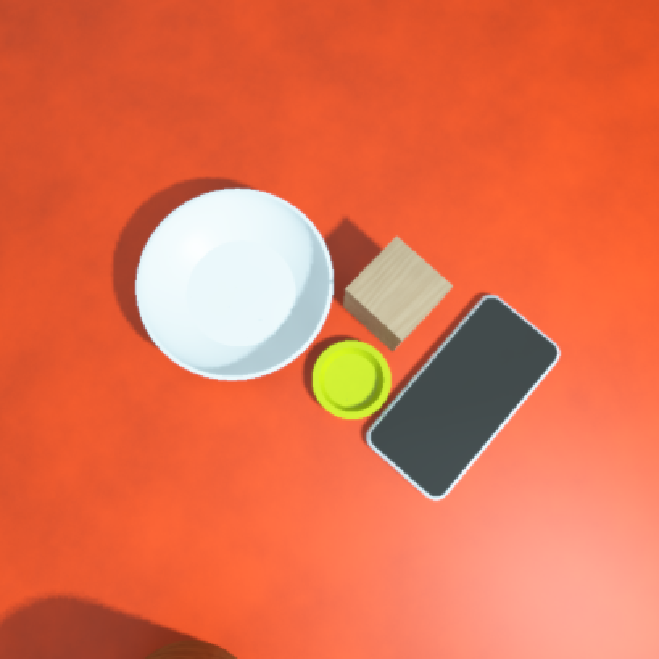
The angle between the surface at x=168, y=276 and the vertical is 50 degrees.
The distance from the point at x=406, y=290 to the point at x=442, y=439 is 11 cm.
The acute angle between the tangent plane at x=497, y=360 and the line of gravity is 90 degrees.
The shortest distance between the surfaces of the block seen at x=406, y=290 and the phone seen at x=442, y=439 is 2 cm.
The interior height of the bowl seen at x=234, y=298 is 3 cm.
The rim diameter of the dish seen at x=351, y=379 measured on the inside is 5 cm.
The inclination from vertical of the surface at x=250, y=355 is 54 degrees.
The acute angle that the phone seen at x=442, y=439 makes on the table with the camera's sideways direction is 49 degrees.
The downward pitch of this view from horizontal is 79 degrees.
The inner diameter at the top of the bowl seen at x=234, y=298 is 13 cm.
